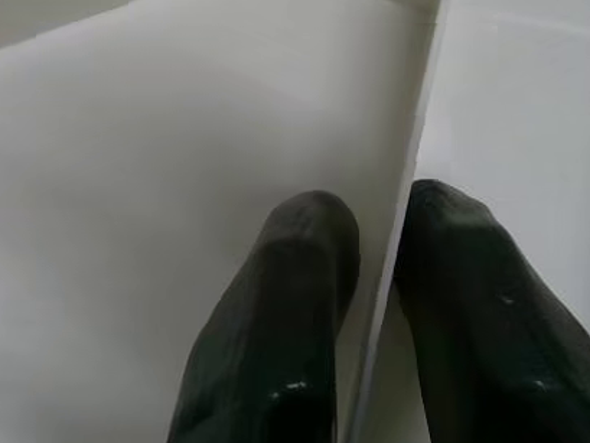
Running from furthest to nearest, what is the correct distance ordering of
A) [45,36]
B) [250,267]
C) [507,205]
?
[45,36]
[507,205]
[250,267]

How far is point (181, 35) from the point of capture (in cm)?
13.2

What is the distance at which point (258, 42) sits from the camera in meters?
0.128

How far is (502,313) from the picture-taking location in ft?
0.206

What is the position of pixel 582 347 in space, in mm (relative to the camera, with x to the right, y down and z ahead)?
(30, 13, 62)

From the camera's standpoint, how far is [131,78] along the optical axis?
0.132 meters

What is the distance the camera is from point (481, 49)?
0.373 ft

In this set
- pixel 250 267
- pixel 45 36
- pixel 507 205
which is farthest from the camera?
pixel 45 36

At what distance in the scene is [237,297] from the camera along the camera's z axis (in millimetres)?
71

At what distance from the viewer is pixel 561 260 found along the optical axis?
102 mm

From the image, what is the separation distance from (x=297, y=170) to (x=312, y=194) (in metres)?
0.021

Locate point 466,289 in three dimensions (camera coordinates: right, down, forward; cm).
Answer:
(2.0, 0.8, 6.6)

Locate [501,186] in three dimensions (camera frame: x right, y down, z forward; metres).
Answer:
(0.038, -0.006, 0.107)

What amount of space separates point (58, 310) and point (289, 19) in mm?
77

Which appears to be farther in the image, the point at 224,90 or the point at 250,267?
the point at 224,90

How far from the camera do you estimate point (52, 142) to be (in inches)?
5.15

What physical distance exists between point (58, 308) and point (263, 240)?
57 millimetres

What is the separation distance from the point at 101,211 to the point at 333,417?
0.076 metres

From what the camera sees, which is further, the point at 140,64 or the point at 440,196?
the point at 140,64

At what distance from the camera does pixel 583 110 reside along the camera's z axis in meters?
0.107

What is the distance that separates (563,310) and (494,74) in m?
0.062

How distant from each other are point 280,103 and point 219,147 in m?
0.016

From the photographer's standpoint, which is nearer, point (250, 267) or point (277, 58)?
point (250, 267)
